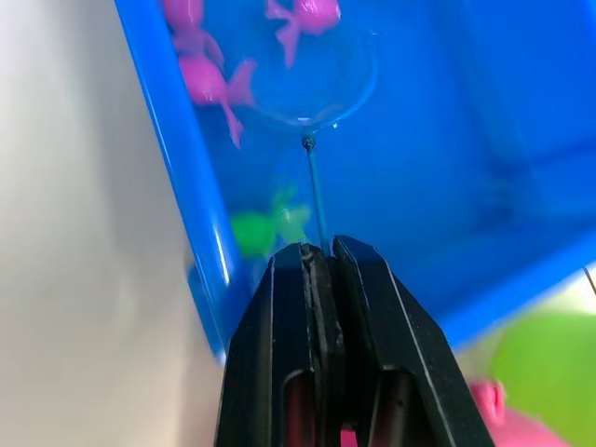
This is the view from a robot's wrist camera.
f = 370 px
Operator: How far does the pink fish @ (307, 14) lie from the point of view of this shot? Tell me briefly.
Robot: I'd say 0.159 m.
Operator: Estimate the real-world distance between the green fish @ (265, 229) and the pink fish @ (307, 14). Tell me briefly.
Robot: Estimated: 0.098 m.
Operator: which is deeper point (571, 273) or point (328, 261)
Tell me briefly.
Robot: The more distant is point (571, 273).
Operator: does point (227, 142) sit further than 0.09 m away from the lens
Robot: yep
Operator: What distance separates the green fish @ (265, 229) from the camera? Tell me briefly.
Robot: 0.139 m from the camera.
